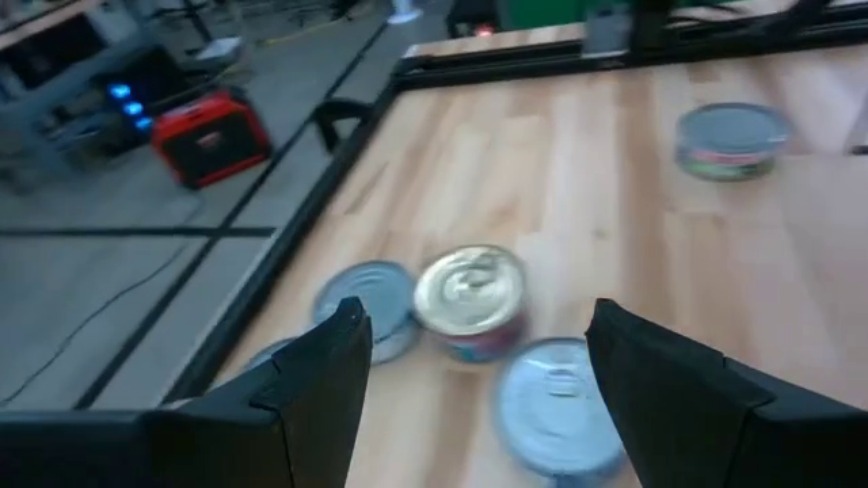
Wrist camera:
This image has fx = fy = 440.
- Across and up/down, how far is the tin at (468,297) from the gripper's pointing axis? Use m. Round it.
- Right 0.01 m, then down 0.09 m.
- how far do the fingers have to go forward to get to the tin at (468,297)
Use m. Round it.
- Roughly 0.20 m.
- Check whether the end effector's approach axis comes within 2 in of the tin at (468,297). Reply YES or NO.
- NO.
